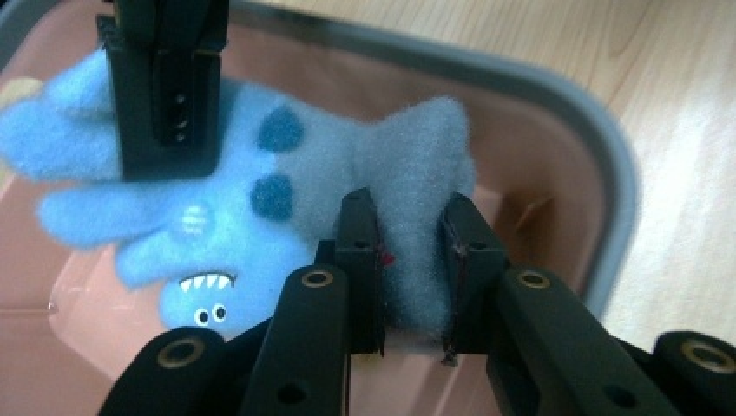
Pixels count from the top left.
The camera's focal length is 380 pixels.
From the camera, how far is the spot at 509,274 (cm)?
7.3
Please give distance of the spot at 714,312 from the spot at 360,380. Report lengths in cm.
14.9
Identify whichever of the spot at 558,101 and the spot at 714,312 lies farther from the camera.
spot at 714,312
Estimate how far from the lens the spot at 438,134 is. Report lengths in cm.
9.1
Does the camera see the spot at 674,77 at a greater distance than the spot at 591,288?
Yes
Estimate how far from the lens the spot at 360,380 is. Report lengths in cm.
17.2
